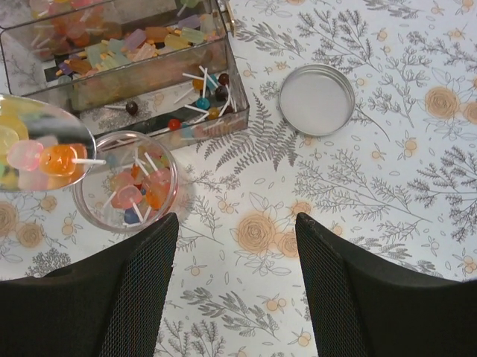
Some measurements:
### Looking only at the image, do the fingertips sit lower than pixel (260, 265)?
No.

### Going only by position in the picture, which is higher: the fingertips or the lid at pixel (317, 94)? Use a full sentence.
In the picture, the lid at pixel (317, 94) appears higher than the fingertips.

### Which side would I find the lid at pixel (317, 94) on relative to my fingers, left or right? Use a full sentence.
Compared with the jaws, the lid at pixel (317, 94) is off to the right.

